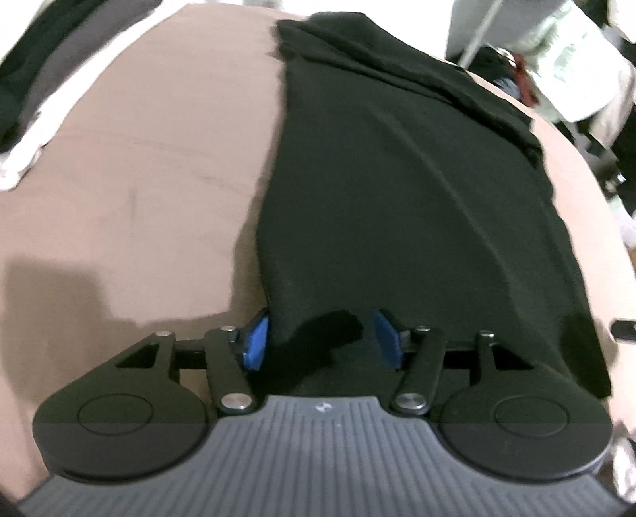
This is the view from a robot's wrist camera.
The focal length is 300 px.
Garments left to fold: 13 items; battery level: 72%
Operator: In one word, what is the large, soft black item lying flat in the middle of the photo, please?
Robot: Cloth
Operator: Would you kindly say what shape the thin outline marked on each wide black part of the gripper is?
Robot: Each outline is a rounded oval.
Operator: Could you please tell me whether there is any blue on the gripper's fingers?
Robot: Yes, there is blue on the gripper's fingers.
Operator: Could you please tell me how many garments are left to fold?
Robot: There are 13 items left to fold.
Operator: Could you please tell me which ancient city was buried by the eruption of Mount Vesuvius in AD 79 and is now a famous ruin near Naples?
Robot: Pompeii
Operator: Distance from camera to the black garment located at [398, 179]: does it exceed 300 mm? (Y/N)
Robot: N
